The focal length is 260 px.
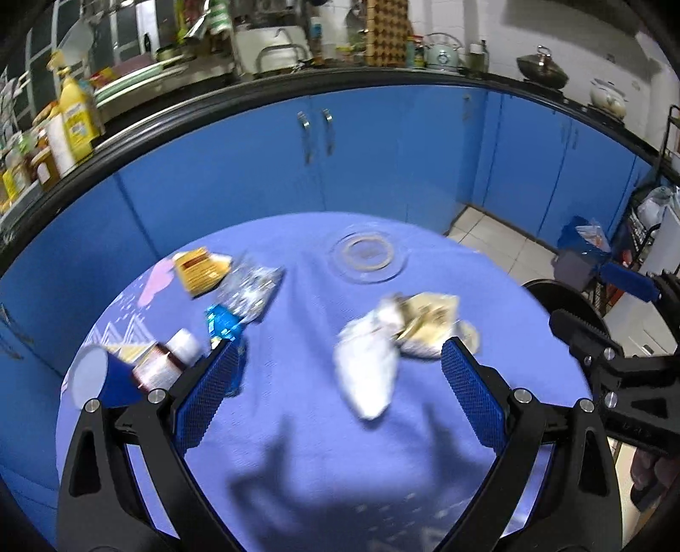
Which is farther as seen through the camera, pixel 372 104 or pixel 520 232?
pixel 520 232

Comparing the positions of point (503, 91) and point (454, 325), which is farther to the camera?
point (503, 91)

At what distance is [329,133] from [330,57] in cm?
66.4

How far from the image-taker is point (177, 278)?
290 mm

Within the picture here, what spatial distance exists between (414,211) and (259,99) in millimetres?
707

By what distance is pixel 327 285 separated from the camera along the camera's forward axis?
268 mm

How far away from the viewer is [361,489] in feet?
0.432

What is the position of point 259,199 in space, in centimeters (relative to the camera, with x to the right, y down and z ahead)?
(-15.2, -14.1, 47.3)

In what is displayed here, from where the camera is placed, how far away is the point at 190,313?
250mm

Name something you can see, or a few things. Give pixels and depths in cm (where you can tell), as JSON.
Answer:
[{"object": "brown bottle", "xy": [165, 361], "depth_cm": 16.6}, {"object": "crumpled yellowish wrapper", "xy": [429, 322], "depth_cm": 20.8}, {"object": "clear foil packet", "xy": [252, 286]}, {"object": "blue cup", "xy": [100, 375]}, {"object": "yellow packet", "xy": [197, 270], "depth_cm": 25.8}, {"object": "purple cloth", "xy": [306, 424], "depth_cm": 17.0}]

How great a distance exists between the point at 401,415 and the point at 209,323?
168 millimetres

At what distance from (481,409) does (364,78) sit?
2.079 feet

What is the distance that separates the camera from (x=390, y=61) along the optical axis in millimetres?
925

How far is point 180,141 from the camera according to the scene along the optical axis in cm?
31.1

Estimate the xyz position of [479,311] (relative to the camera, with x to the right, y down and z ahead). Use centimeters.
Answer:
(13.8, 3.7, 23.0)

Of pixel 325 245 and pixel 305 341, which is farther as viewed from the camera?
pixel 325 245

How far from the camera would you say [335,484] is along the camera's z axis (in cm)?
13.6

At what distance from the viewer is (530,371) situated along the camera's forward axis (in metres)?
0.176
